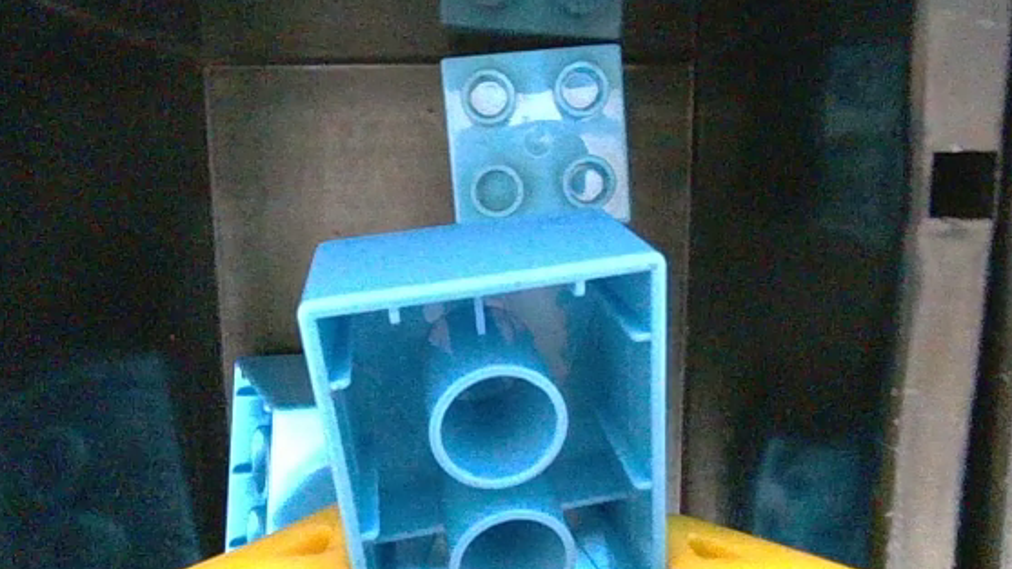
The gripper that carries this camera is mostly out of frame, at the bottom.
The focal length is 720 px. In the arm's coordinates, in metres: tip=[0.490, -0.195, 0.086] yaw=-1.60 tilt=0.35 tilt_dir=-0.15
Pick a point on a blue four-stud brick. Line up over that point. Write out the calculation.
Blue four-stud brick: at (531, 137)
Spot straight below the gripper: (518, 548)
Gap right in the picture ~ 0.004 m
Gap up in the picture ~ 0.057 m
Picture right, in the arm's axes = (cos(yaw), sin(yaw)) = (cos(-1.60), sin(-1.60)) = (-0.029, -1.000)
Picture up, in the arm's axes = (-sin(yaw), cos(yaw)) = (1.000, -0.029)
Move = gap right * picture right + gap up * picture up = 0.004 * (-0.029, -1.000) + 0.057 * (1.000, -0.029) = (0.057, -0.006) m
New position = tip + move = (0.490, -0.195) + (0.057, -0.006) = (0.547, -0.201) m
Length of the move = sqrt(0.057**2 + (-0.006)**2) = 0.057 m
Already lined up (within 0.02 m)? 0.057 >= 0.02, so no
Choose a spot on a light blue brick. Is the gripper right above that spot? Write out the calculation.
Light blue brick: at (498, 393)
Spot straight below the gripper: (518, 548)
Gap right in the picture ~ -0.003 m
Gap up in the picture ~ 0.023 m
Picture right, in the arm's axes = (cos(yaw), sin(yaw)) = (cos(-1.60), sin(-1.60)) = (-0.029, -1.000)
Picture up, in the arm's axes = (-sin(yaw), cos(yaw)) = (1.000, -0.029)
Move = gap right * picture right + gap up * picture up = -0.003 * (-0.029, -1.000) + 0.023 * (1.000, -0.029) = (0.023, 0.002) m
New position = tip + move = (0.490, -0.195) + (0.023, 0.002) = (0.513, -0.193) m
Length of the move = sqrt(0.023**2 + 0.002**2) = 0.023 m
Lined up (within 0.02 m)? 0.023 >= 0.02, so no
